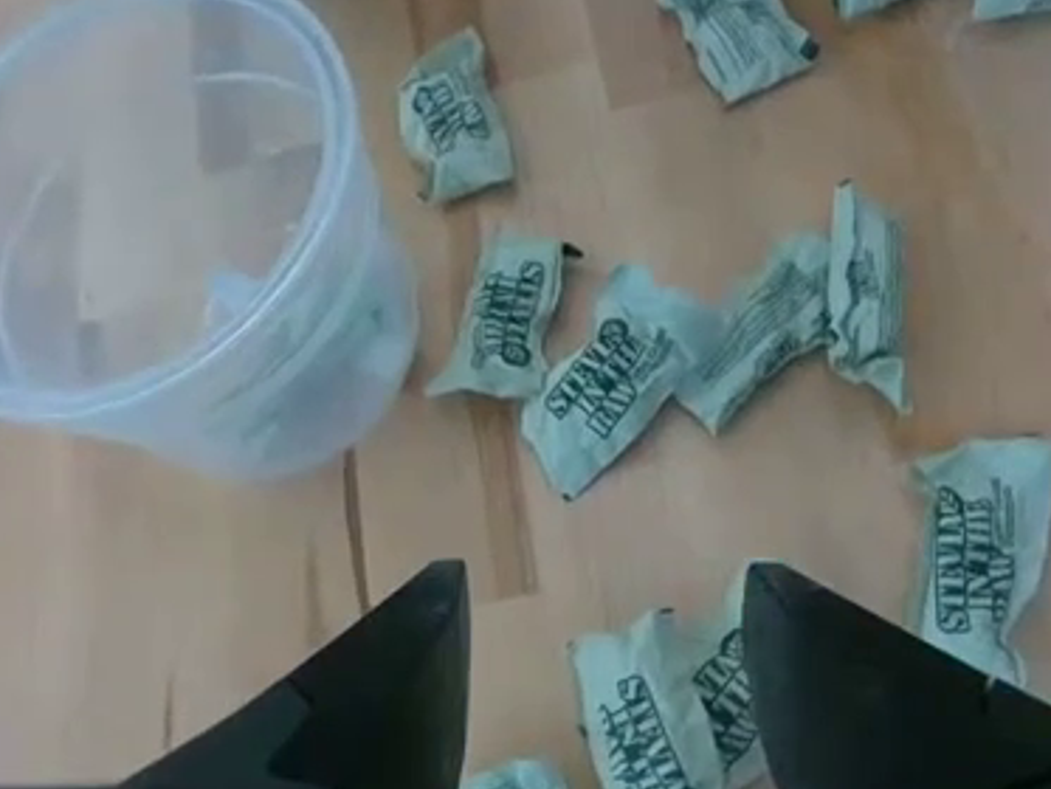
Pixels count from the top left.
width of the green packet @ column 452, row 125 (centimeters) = 3.0
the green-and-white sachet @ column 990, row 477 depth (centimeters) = 20.2
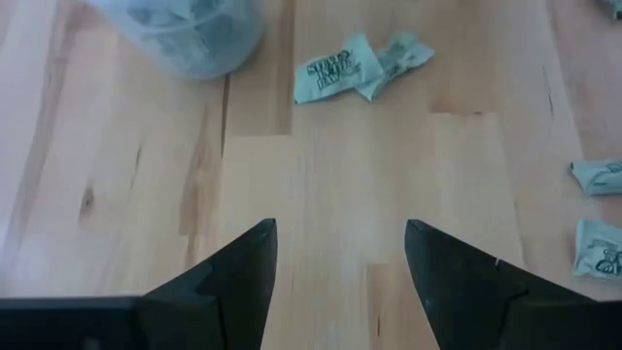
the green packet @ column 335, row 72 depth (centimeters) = 20.1
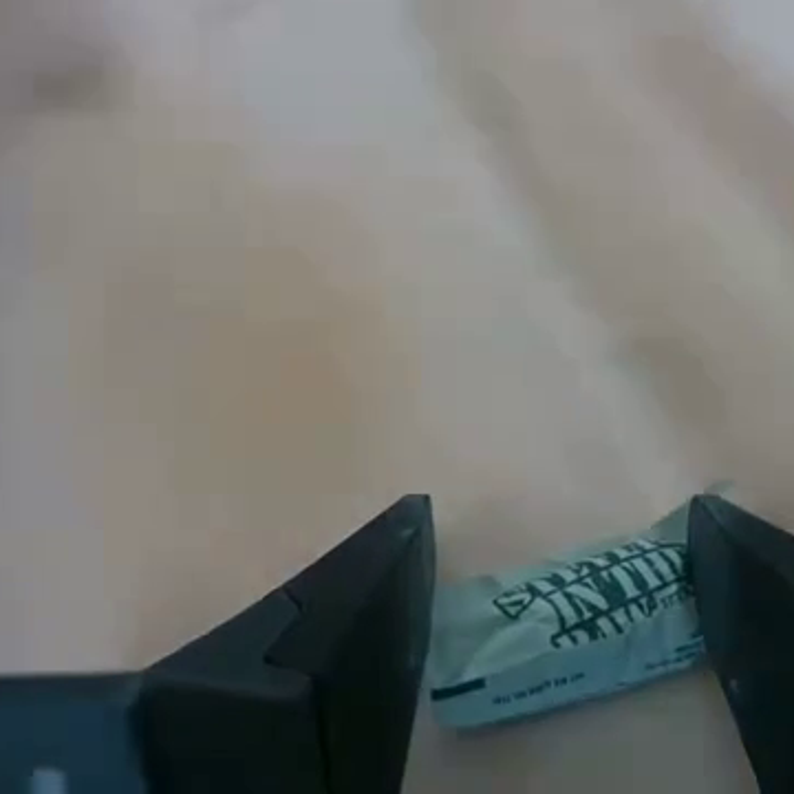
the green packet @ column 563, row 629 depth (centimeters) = 9.7
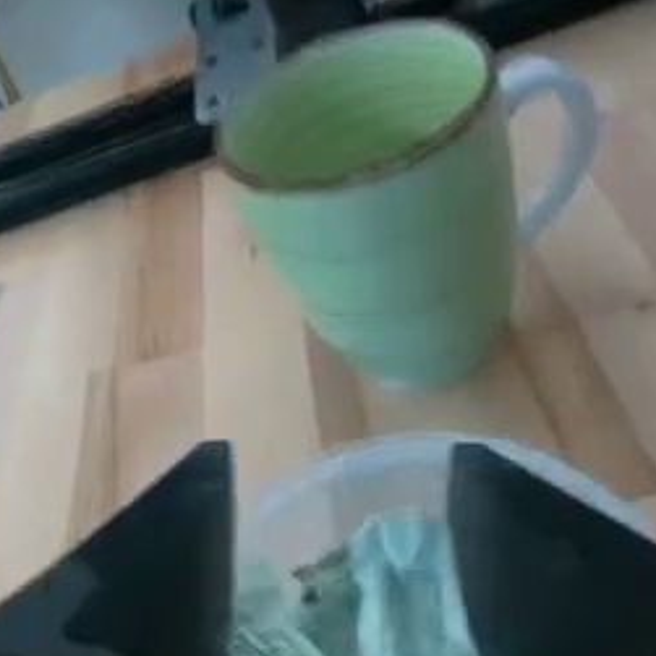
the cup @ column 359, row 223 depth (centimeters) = 23.6
